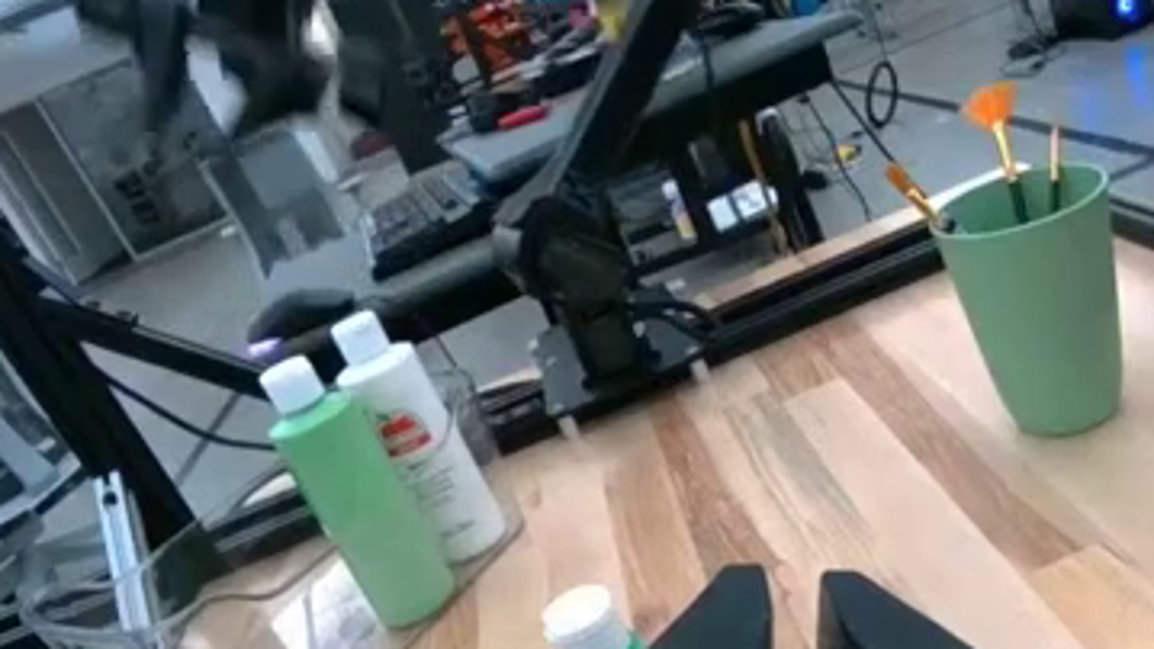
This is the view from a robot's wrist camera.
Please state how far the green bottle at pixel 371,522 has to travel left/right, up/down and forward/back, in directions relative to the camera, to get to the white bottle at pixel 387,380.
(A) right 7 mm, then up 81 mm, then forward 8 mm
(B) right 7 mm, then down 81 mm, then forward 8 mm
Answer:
A
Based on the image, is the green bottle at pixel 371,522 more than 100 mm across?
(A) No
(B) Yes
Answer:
A
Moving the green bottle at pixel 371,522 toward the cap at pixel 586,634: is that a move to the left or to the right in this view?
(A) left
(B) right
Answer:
B
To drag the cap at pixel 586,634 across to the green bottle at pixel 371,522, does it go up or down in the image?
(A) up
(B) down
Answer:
A
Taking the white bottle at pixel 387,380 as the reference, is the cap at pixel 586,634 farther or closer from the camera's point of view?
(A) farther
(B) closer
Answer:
B
